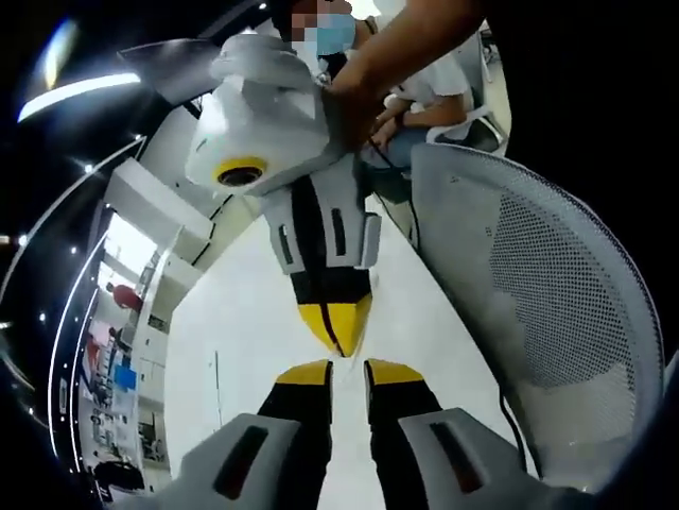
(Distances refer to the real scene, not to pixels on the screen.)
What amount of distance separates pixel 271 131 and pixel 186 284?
3.18 m

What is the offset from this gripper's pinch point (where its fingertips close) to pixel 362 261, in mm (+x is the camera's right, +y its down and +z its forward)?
(11, -48, 5)

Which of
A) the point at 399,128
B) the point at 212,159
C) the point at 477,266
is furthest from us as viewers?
the point at 399,128

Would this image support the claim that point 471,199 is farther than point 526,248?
Yes

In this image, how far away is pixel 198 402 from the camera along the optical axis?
479 mm

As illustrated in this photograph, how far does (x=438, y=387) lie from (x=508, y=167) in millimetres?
258

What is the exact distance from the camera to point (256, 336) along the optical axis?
18.59 inches

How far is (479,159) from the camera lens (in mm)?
186

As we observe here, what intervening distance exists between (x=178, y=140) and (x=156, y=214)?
148.2 cm

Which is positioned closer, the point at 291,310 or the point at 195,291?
the point at 291,310

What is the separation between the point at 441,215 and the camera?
26.7cm

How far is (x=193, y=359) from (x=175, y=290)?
2516 mm

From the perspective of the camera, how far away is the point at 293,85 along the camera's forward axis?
84 mm

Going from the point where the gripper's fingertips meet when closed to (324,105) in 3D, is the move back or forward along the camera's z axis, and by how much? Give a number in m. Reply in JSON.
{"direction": "back", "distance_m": 0.028}

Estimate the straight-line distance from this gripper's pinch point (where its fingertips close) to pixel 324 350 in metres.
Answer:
0.26

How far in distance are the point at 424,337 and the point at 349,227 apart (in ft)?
0.72

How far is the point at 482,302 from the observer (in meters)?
0.24

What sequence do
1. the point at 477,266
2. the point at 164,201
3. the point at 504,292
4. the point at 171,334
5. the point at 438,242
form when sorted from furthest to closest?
the point at 164,201 > the point at 171,334 > the point at 438,242 > the point at 477,266 > the point at 504,292

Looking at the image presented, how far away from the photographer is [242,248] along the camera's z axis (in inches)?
30.04

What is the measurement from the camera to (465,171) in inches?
8.19

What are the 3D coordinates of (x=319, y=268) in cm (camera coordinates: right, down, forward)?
(-1.8, 0.7, 15.3)

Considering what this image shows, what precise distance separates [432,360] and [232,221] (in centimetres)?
374.2

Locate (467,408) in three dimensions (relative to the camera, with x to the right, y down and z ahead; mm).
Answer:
(142, 177, 196)

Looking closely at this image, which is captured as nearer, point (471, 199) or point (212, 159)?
point (212, 159)

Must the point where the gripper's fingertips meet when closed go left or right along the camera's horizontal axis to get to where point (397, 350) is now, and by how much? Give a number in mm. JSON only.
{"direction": "right", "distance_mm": 72}

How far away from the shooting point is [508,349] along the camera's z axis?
0.675ft

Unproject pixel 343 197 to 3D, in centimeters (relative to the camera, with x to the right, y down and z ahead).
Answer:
(-0.2, -3.3, 12.1)
